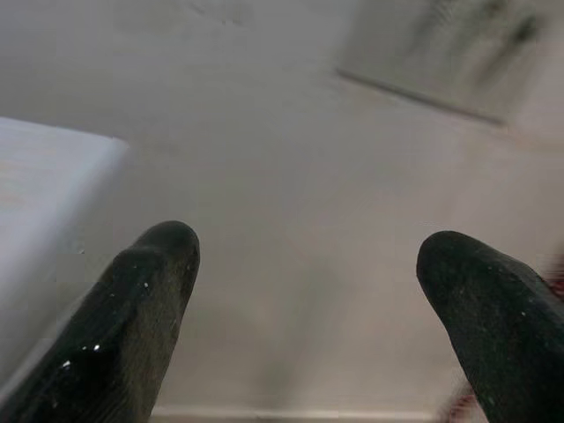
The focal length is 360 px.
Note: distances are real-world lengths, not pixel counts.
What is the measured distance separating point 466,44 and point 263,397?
0.842 m

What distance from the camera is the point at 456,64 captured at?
1.762 ft

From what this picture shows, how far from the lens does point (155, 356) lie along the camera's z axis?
72mm

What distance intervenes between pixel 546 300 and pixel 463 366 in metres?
0.027

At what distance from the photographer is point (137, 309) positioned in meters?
0.062

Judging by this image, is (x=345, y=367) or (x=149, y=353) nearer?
(x=149, y=353)

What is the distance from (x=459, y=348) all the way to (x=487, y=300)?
0.018m

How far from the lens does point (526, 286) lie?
68 mm

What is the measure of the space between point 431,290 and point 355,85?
0.492m

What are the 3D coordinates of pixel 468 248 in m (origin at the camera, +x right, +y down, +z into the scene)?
(0.043, 0.009, 0.085)

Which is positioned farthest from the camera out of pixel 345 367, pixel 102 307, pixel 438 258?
pixel 345 367

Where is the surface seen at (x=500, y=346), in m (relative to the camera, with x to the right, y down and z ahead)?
(0.041, 0.026, 0.068)

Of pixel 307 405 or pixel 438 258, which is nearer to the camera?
pixel 438 258

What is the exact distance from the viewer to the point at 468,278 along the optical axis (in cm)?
7.9

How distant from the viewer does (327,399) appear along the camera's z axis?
2.910 ft

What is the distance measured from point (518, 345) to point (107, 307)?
72 mm

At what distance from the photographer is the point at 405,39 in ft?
1.677

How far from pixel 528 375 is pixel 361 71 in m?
0.527

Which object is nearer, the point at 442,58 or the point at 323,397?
the point at 442,58

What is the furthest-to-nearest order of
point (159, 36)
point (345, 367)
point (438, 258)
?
point (345, 367), point (159, 36), point (438, 258)

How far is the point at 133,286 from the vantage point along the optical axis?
65mm

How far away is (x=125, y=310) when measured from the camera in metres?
0.060

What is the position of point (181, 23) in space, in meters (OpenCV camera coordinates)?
(-0.140, -0.249, 0.468)
